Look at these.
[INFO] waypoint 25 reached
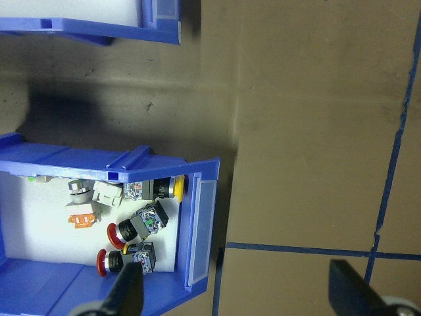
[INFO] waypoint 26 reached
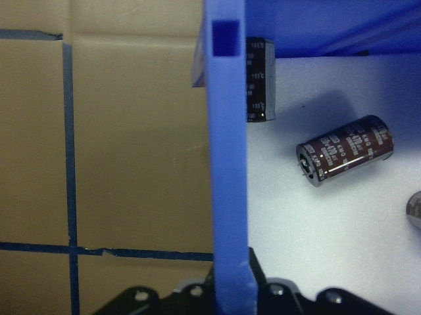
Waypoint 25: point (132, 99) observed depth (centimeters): 41.9
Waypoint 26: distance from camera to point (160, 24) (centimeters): 31.3
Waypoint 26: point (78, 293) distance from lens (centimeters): 35.3
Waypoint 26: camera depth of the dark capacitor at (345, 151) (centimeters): 21.2
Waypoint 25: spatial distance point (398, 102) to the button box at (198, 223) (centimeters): 31.2
